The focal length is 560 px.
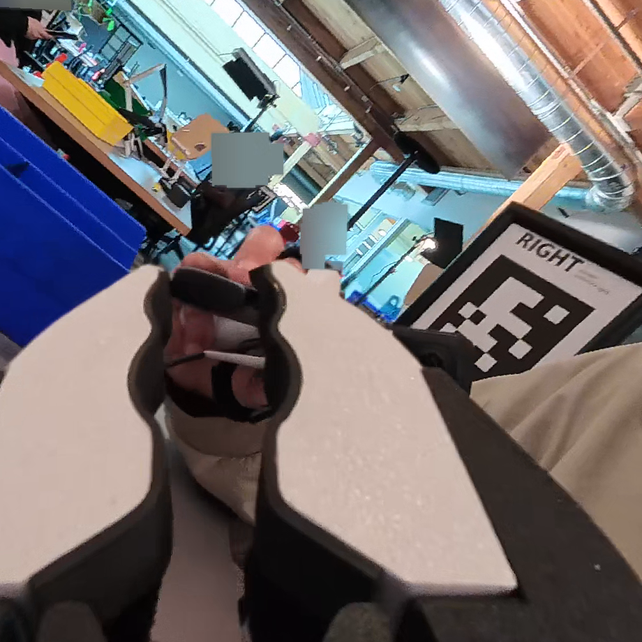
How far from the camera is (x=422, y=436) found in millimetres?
85

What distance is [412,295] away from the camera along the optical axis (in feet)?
9.256

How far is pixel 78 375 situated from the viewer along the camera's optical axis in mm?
86

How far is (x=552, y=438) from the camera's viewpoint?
0.498 metres

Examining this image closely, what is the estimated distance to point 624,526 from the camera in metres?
0.418

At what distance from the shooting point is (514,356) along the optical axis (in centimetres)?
73.0

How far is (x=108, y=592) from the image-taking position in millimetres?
66

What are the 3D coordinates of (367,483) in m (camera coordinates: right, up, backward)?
(0.005, -0.021, -0.076)

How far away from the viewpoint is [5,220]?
356 millimetres

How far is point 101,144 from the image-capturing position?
174.2cm
